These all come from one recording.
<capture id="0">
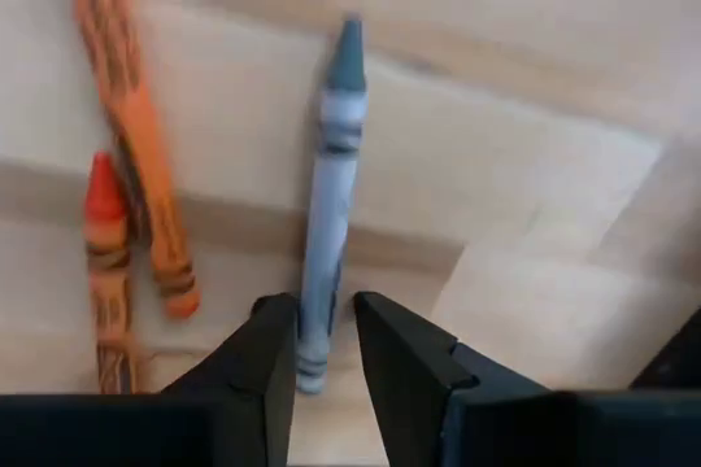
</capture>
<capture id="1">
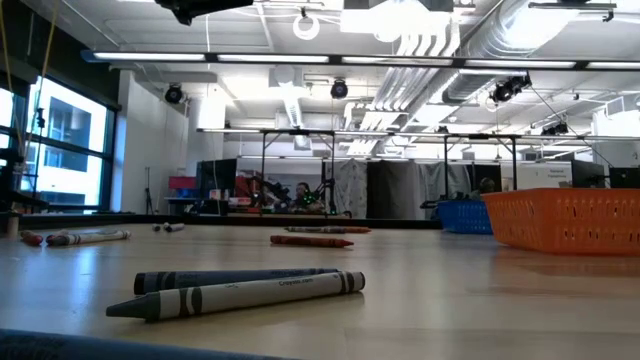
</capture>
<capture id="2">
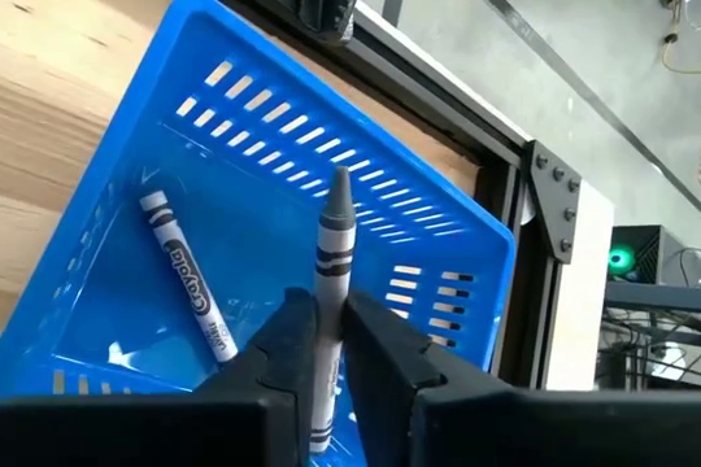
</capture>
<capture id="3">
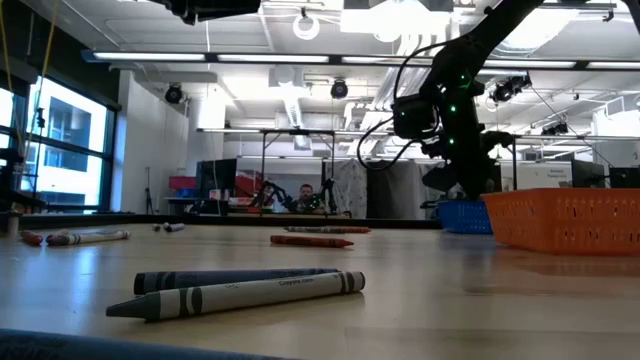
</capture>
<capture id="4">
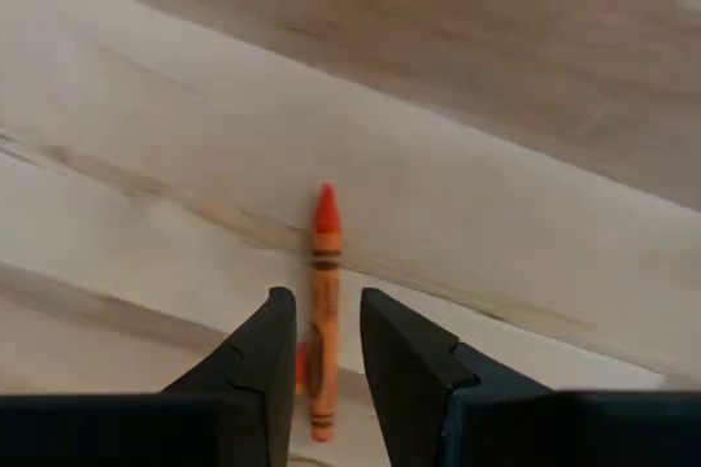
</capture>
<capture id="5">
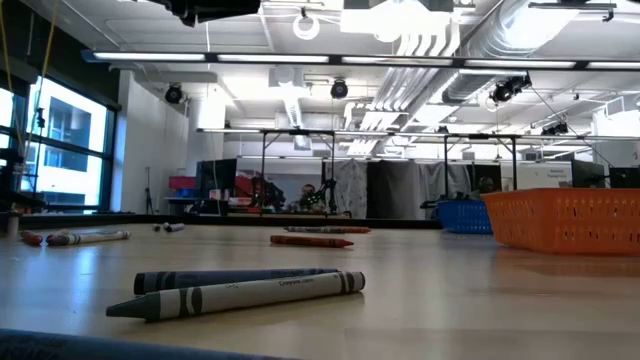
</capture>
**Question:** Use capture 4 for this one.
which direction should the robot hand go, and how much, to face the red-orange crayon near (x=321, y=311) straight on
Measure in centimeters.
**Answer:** 0.2 cm left, then 1.4 cm down

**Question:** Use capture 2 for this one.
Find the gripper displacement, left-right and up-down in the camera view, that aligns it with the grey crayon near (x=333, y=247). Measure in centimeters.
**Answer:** 0.2 cm left, then 2.0 cm up

